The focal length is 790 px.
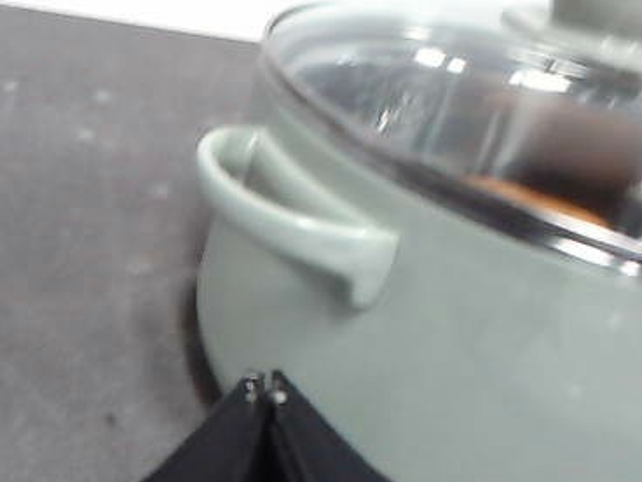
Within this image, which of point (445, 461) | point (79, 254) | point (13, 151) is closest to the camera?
point (445, 461)

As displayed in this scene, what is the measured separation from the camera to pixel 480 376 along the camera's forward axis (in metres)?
0.22

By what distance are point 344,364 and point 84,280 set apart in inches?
6.84

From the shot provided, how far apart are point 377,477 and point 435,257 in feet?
0.42

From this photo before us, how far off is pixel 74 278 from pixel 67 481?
122mm

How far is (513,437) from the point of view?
0.23 m

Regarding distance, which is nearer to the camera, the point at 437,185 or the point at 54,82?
the point at 437,185

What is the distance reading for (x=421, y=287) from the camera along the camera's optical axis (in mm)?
223

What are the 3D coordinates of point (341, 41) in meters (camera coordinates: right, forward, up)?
(0.008, 0.336, 0.085)

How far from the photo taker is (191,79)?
0.64 m

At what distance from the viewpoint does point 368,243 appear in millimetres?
220

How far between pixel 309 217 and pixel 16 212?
230 millimetres

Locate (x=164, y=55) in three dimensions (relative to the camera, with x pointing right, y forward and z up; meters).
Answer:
(-0.135, 0.677, 0.161)

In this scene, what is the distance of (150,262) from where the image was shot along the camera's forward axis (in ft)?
1.30

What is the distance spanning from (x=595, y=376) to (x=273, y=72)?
13.9 centimetres

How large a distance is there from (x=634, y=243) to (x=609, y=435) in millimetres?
54

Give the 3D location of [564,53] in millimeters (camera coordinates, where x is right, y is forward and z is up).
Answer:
(84, 282, 65)

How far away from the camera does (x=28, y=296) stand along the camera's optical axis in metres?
0.35

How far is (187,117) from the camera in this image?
571 mm

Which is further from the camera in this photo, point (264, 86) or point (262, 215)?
point (264, 86)

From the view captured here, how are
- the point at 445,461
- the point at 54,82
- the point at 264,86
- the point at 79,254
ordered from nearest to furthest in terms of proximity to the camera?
the point at 445,461 < the point at 264,86 < the point at 79,254 < the point at 54,82

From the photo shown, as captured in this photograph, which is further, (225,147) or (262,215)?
(225,147)

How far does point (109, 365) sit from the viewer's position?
1.060ft
